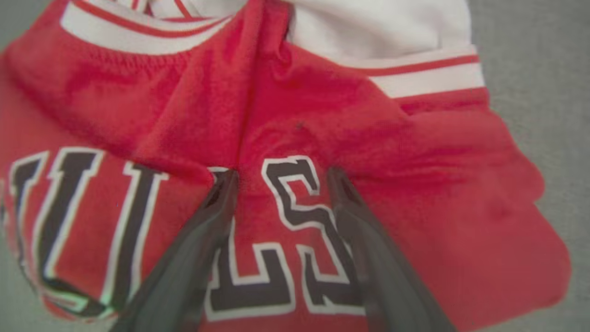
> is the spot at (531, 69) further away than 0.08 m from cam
Yes.
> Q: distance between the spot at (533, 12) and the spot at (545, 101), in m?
0.058
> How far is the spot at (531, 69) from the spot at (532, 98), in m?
0.018
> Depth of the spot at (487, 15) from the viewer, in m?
0.131
